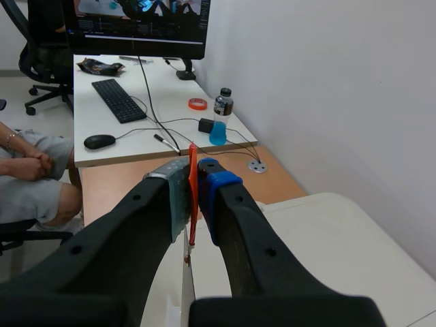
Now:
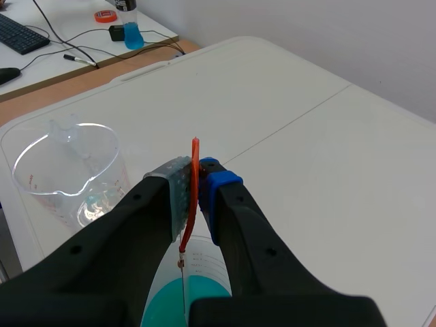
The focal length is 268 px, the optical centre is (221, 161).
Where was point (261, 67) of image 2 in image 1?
[351, 240]
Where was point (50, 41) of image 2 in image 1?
[146, 117]
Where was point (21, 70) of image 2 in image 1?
[116, 139]
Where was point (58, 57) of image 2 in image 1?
[149, 134]
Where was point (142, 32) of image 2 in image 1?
[226, 130]
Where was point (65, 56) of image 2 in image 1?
[155, 135]
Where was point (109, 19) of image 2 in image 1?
[200, 107]
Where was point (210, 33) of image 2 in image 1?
[290, 153]
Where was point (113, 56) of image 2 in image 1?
[196, 148]
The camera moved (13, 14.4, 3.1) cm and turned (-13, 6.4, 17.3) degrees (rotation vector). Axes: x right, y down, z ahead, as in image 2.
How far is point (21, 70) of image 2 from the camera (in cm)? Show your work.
Match in image 1: (116, 139)
Lens distortion: too large to triangulate
Depth by eye ≈ 86.8 cm
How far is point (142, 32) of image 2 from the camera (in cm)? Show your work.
Match in image 1: (226, 130)
Lens distortion: small
Without the rotation = (226, 130) rotated by (13, -6.4, -17.3) degrees = (176, 71)
Parallax in y = 71 - 32 = 39 px
Pixels from centre = 71 - 161 = -90 px
Depth = (focal length · move down - pixels from centre · move ahead) / parallax = (268 · 14.4 - (-90) · 3.1) / 39 = (3859.2 - (-279)) / 39 = 4138.2 / 39 = 106.1 cm
